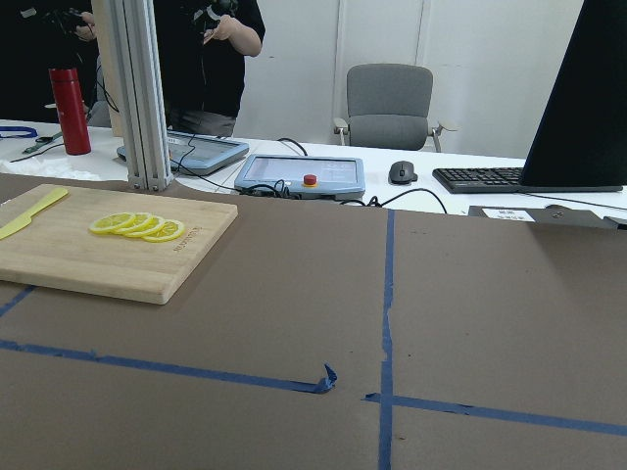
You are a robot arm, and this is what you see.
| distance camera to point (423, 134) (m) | 2.30 |
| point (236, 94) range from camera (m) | 1.78 |
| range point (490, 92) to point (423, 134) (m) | 0.47 |
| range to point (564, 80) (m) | 0.65 |
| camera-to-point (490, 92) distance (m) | 2.41 |
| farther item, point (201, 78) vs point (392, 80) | point (392, 80) |
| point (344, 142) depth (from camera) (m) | 2.29 |
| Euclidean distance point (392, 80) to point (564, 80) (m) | 1.69 |
